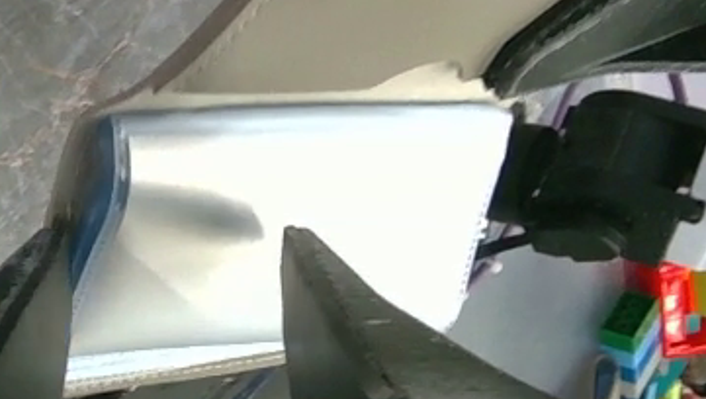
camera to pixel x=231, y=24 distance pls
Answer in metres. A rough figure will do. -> 0.11 m
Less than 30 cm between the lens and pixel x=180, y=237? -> yes
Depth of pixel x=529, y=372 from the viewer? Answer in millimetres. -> 742 mm
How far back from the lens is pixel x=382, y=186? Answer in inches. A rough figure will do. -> 7 in
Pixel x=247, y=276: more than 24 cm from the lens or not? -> no
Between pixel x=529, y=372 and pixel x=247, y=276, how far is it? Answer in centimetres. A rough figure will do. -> 61 cm
